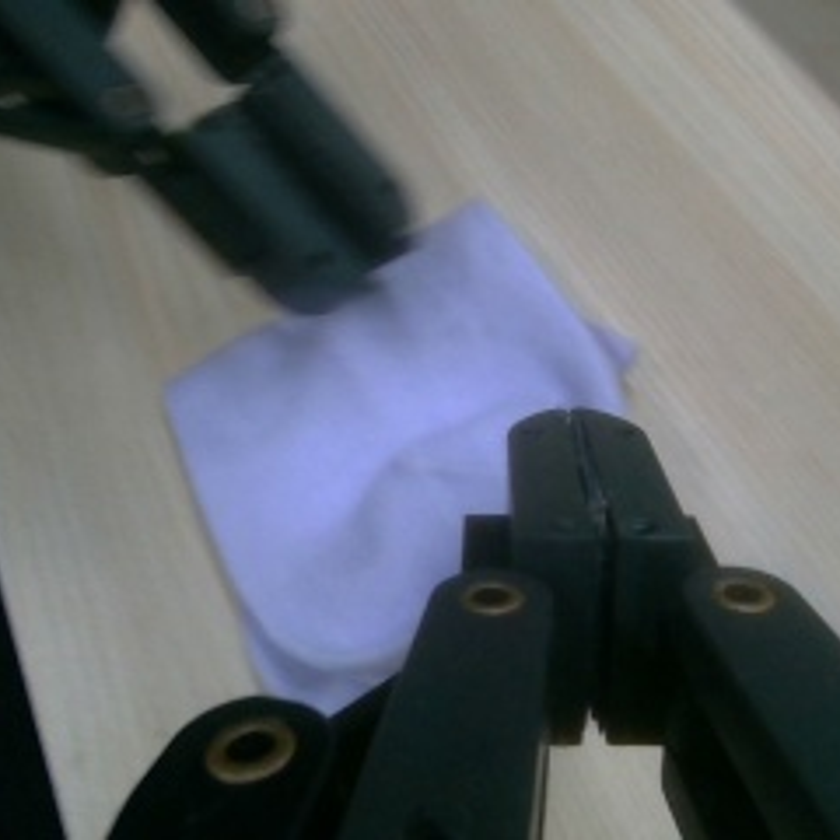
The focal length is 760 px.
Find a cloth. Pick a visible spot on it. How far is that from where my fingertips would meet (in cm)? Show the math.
Where the fingertips would meet: at (558, 478), depth ≈ 11.2 cm
Cloth: at (344, 418), depth ≈ 17.1 cm
Ahead = object depth − fingertip depth = 17.1 − 11.2 = 5.9 cm
Right of the fingertips ≈ -4.3 cm
Down from the fingertips ≈ -0.9 cm
Straight-line distance = √(ahead² + right² + down²) = √(5.9² + (-4.3)² + (-0.9)²) = 7.4 cm
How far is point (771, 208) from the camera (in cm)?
19.3
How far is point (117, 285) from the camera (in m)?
0.19
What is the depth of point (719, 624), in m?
0.06
